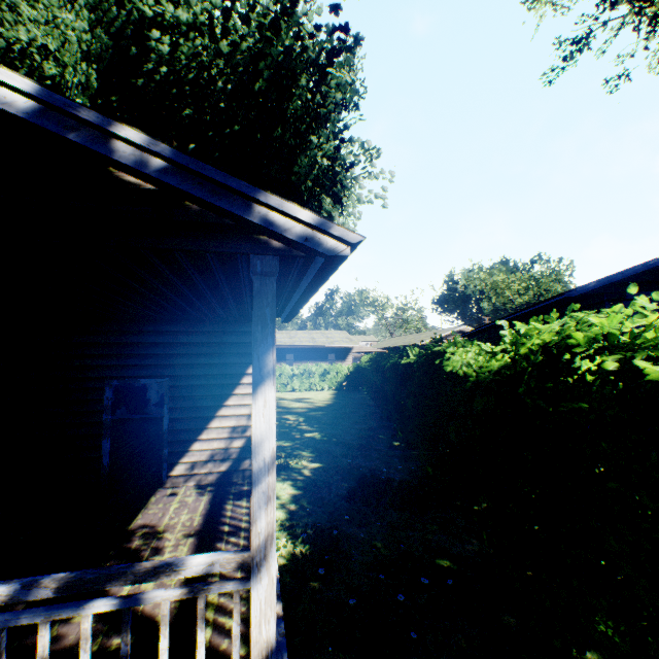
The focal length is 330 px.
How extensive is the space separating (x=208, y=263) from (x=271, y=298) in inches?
28.1

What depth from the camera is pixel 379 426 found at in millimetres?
13312

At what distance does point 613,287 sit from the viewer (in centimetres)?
943

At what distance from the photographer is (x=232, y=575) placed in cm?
404

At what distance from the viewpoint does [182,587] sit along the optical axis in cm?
254

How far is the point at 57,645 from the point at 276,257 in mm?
4127

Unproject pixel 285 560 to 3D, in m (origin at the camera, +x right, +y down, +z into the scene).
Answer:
(-0.60, 3.15, 4.49)

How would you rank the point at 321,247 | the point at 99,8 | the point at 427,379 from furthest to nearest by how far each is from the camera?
the point at 99,8, the point at 427,379, the point at 321,247

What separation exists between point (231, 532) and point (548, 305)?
10953 mm

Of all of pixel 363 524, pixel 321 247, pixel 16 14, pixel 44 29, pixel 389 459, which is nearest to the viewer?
pixel 321 247

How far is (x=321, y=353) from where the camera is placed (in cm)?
3975

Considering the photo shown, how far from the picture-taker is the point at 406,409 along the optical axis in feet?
30.6

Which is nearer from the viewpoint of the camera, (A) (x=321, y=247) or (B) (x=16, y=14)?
(A) (x=321, y=247)

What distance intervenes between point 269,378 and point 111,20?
17800 mm

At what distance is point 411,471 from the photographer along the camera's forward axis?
800 centimetres

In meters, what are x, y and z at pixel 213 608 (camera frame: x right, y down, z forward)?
(-1.23, 2.96, 3.50)

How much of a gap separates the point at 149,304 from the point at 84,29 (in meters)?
13.1

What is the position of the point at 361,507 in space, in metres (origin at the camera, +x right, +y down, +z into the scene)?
(0.60, 3.28, 6.09)

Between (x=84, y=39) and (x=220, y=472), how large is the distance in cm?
1520

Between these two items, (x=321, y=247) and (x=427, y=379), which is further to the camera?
(x=427, y=379)

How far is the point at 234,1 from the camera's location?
919 centimetres

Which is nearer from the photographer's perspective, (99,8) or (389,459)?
(389,459)

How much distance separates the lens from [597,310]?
9.80m
